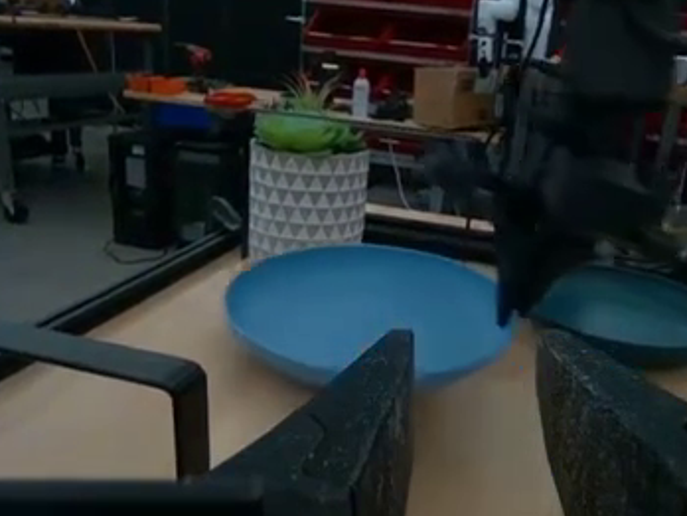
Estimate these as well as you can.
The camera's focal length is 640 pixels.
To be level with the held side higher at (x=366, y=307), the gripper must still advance 0.364 m.
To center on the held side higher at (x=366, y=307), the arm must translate left.
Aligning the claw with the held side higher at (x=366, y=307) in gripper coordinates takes 0.061 m to the left and 0.158 m down.
